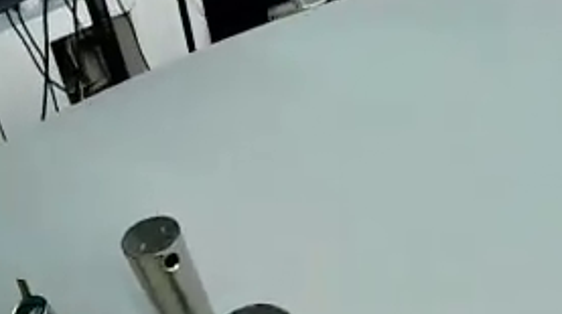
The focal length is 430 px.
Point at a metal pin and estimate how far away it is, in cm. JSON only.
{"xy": [155, 252], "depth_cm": 12.3}
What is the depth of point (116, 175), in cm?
29.6
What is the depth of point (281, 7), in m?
2.244
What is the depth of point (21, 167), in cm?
34.1
